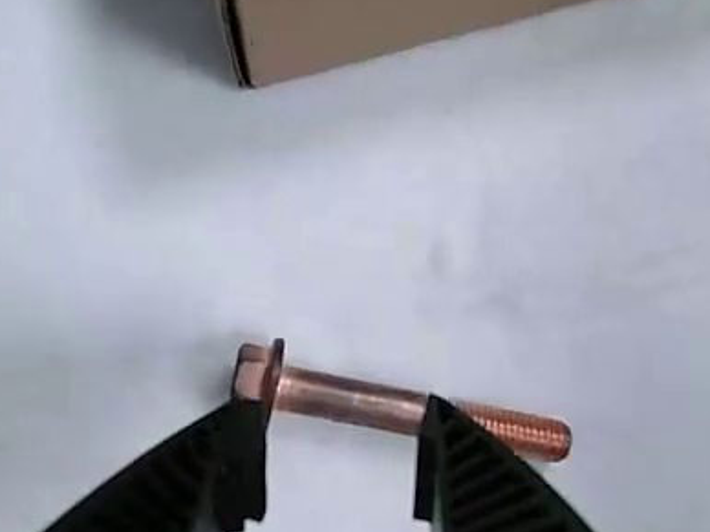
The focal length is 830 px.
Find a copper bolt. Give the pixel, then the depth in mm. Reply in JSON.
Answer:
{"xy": [401, 408], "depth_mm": 176}

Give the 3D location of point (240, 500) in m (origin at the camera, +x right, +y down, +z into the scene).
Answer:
(-0.017, 0.034, 0.118)

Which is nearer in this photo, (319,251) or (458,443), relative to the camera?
(458,443)

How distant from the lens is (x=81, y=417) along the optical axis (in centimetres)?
17.2

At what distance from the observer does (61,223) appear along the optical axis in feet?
0.574

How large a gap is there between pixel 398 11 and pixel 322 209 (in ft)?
0.141

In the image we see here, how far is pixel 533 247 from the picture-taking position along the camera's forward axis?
0.602ft

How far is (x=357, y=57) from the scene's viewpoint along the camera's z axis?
18.0 centimetres

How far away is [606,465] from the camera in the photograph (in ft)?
0.595

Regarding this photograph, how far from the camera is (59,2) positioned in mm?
179

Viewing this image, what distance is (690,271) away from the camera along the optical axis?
0.186m

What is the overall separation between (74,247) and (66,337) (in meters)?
0.019

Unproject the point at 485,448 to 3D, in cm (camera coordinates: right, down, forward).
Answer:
(1.8, 2.6, 11.8)

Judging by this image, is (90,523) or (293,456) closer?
(90,523)

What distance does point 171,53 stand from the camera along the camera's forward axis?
0.180 meters

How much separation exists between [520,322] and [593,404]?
0.024 m

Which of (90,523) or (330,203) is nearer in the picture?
(90,523)

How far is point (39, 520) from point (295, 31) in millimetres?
113
